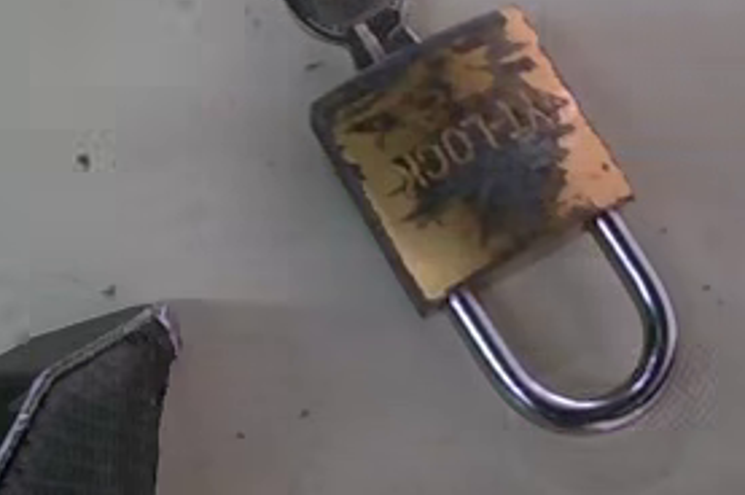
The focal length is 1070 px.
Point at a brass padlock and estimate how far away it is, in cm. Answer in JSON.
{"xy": [463, 146], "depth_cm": 10.1}
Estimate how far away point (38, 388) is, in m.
0.073
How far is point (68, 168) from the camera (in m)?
0.105
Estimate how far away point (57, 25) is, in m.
0.108
